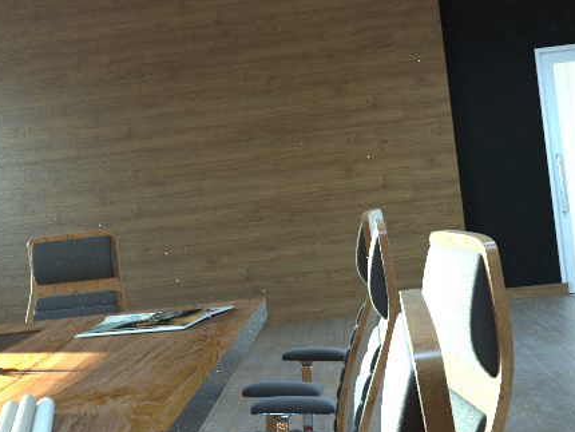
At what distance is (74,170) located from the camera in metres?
10.6

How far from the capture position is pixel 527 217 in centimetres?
1052

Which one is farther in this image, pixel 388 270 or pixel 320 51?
pixel 320 51

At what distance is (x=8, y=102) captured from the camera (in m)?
10.6

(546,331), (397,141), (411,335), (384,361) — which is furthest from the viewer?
(397,141)

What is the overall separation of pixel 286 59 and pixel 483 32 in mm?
1750

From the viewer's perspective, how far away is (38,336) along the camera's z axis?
4150 millimetres

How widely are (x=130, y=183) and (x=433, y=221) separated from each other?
272 centimetres

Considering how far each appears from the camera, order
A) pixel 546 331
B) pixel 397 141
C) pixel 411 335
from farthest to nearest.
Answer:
pixel 397 141, pixel 546 331, pixel 411 335

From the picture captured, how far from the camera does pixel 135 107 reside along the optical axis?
34.7ft

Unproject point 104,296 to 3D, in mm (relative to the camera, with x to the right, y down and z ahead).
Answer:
(-786, 344, 5088)

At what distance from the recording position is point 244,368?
8.22m

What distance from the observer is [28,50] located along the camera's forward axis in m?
10.6

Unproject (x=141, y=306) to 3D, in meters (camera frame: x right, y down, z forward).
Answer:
(-1.32, 0.81, 10.63)

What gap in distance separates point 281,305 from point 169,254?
1.10 meters

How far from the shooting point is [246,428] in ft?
20.2

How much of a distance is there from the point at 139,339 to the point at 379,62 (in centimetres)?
704

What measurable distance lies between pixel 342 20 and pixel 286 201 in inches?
65.9

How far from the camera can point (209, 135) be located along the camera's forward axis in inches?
415

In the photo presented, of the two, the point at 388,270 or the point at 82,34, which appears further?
the point at 82,34

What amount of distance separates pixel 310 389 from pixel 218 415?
11.2ft

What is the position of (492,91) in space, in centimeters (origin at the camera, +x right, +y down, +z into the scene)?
(181, -110, 1049)
